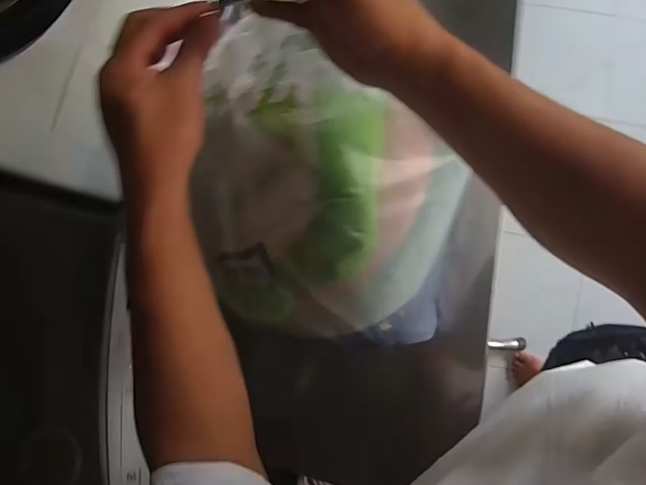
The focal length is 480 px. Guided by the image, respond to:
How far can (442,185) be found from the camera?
0.457m

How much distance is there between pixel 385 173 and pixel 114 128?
23.0cm

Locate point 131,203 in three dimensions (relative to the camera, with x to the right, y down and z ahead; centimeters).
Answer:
(-12.7, -2.3, 29.3)

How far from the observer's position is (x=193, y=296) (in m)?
0.325

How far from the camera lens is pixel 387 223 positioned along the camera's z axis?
419mm

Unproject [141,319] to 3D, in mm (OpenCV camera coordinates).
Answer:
(-129, 52, 313)

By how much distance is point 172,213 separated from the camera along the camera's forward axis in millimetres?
299

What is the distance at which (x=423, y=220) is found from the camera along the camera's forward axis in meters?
0.450

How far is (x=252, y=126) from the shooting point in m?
0.410

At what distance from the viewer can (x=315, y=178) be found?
38.7 cm

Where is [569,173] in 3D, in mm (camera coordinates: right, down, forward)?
(142, -41, 249)

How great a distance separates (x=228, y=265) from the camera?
44.3 cm

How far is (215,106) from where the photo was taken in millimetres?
446
